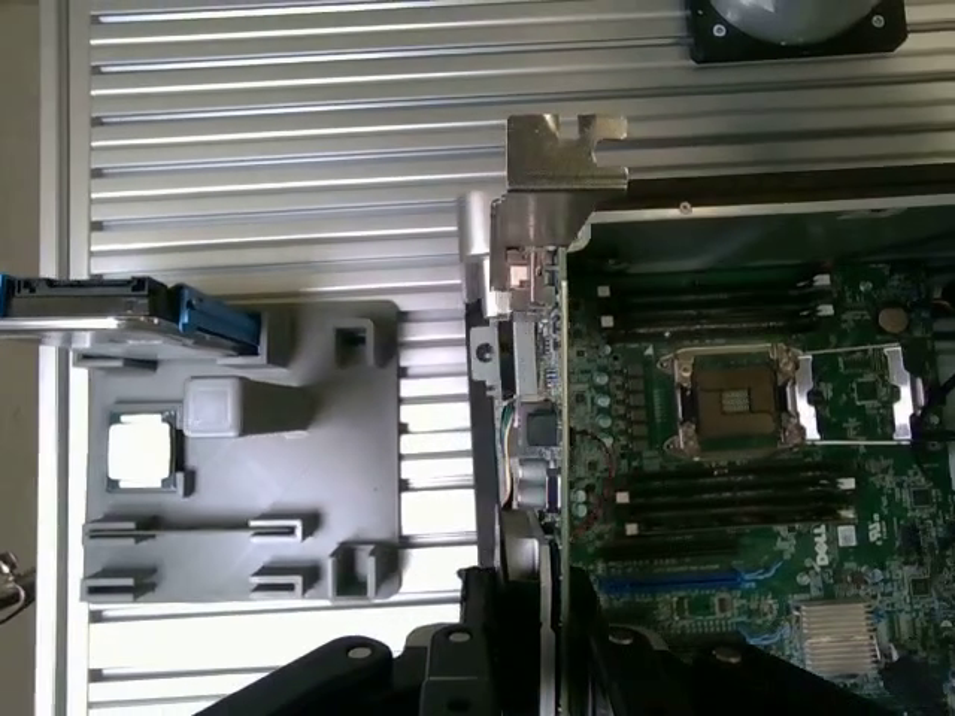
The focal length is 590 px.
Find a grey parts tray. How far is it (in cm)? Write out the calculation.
Position in the image: (273, 515)
Edges: (90, 452), (397, 452)
Size in pixels = 397 - 90 = 307 px
Real size ≈ 21.9 cm
Distance = focal length * real size / size in pixels = 590 * 21.9 / 307 = 42.1 cm
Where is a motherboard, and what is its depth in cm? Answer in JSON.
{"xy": [761, 498], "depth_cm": 39.1}
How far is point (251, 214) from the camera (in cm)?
43.5
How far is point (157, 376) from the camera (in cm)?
41.6
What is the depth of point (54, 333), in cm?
28.2
